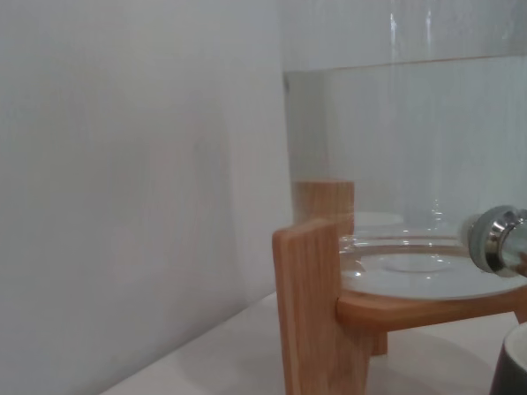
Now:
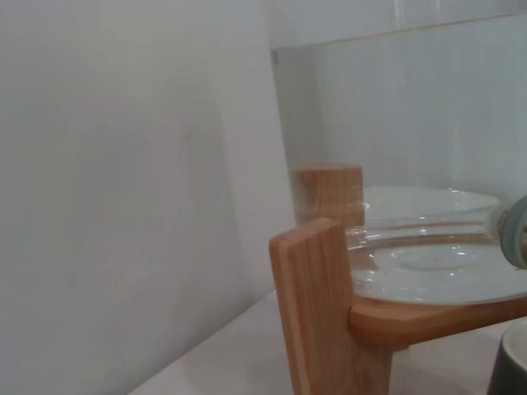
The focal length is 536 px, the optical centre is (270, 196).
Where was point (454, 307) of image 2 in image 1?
[427, 302]
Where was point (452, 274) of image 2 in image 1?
[429, 277]
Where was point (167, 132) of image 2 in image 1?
[180, 142]
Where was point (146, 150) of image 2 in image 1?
[161, 156]
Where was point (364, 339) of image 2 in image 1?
[348, 328]
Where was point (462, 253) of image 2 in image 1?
[438, 260]
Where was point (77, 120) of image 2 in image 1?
[103, 123]
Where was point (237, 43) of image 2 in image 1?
[248, 67]
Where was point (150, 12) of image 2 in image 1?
[174, 33]
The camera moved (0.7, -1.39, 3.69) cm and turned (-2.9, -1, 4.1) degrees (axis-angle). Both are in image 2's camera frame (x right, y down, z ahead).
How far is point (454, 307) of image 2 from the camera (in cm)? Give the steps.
Match in image 1: (427, 302)
Lens distortion: small
Without the rotation = (427, 302) rotated by (2.9, 1, -4.1) degrees = (442, 263)
Shift in y = 263 - 307 = -44 px
Pixels from centre = 263 - 196 = 67 px
Depth = (focal length * move down - pixels from centre * move ahead) / shift = (536 * (-1.39) - 67 * 3.69) / (-44) = (-745.04 - 247.23) / (-44) = -992.27 / (-44) = 22.6 cm
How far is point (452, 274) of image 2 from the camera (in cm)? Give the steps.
Match in image 1: (429, 277)
Lens distortion: small
Without the rotation = (429, 277) rotated by (2.9, 1, -4.1) degrees = (443, 238)
Shift in y = 238 - 274 = -36 px
Pixels from centre = 238 - 196 = 42 px
Depth = (focal length * move down - pixels from centre * move ahead) / shift = (536 * (-1.39) - 42 * 3.69) / (-36) = (-745.04 - 154.98) / (-36) = -900.02 / (-36) = 25.0 cm
